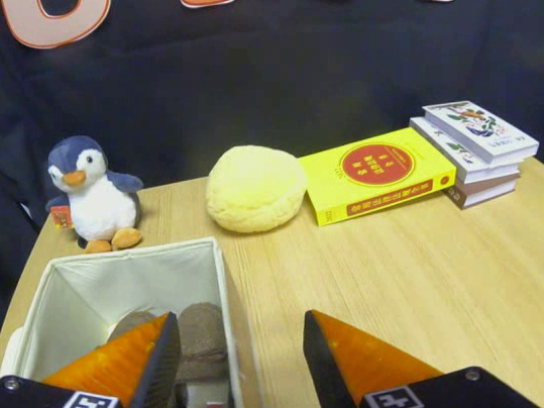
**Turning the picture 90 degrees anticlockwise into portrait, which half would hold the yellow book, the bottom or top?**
Top.

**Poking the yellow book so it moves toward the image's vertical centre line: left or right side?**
Right.

